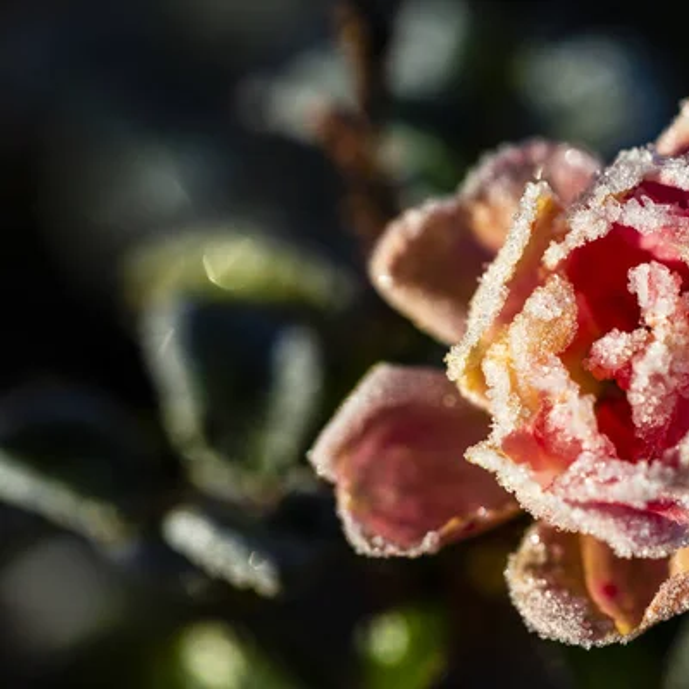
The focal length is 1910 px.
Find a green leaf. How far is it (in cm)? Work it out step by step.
Location: (233, 271)
Endpoints: (126, 266), (352, 279)
Span in pixels = √((352 - 126)² + (279 - 266)²) = 226 px
Real span ≈ 2.4 cm
Depth = focal length · real span / span in pixels = 1910 · 2.4 / 226 = 20.3 cm
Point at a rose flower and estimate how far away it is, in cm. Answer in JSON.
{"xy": [626, 369], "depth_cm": 13.5}
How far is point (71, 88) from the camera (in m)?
0.247
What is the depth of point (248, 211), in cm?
21.9
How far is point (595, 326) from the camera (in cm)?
13.8
